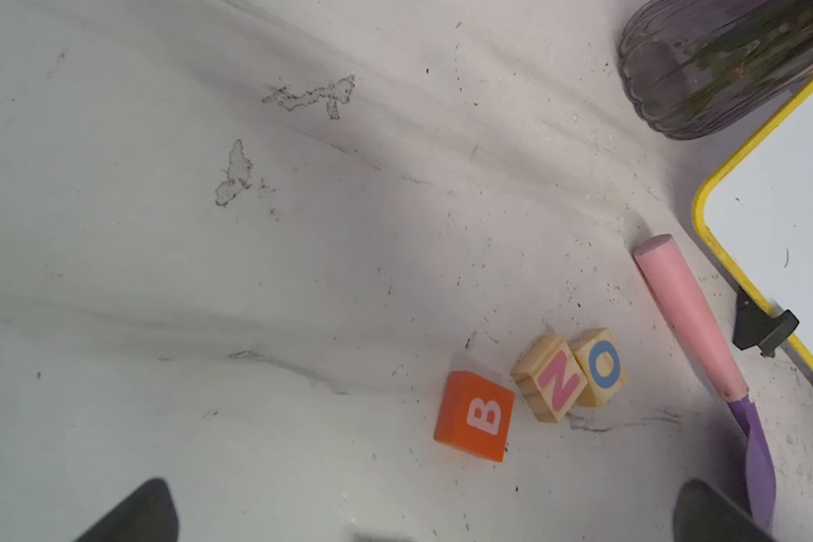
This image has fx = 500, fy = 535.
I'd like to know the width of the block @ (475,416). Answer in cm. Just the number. 3.2
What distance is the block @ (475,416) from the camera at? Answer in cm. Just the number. 21.9
